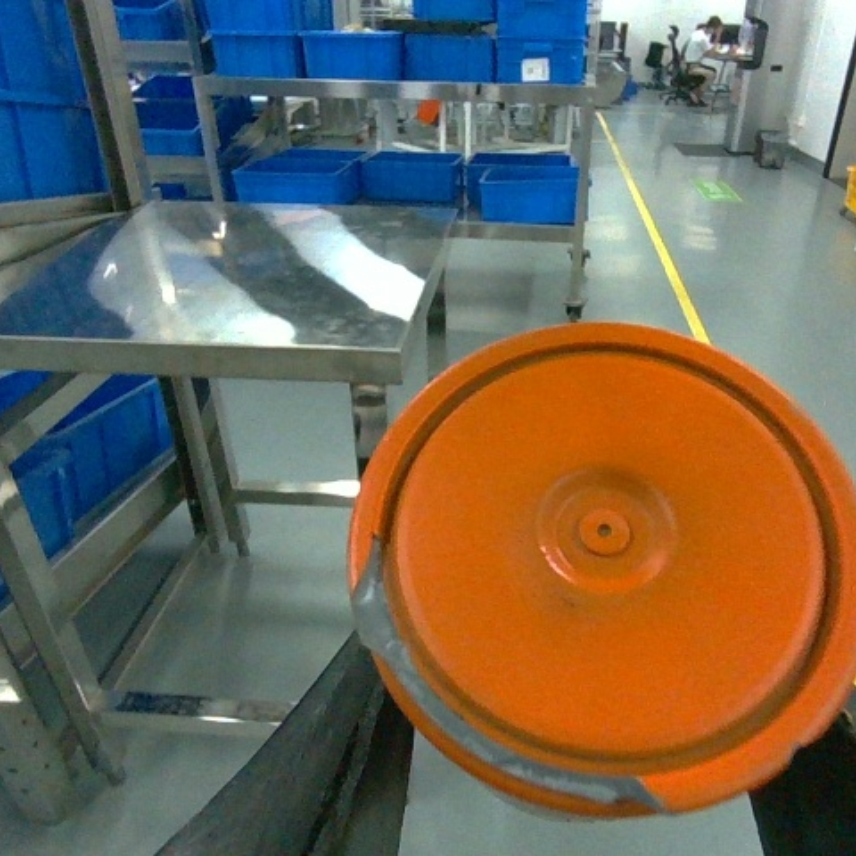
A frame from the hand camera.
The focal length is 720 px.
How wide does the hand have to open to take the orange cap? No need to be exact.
2 in
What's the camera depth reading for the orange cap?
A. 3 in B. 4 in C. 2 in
A
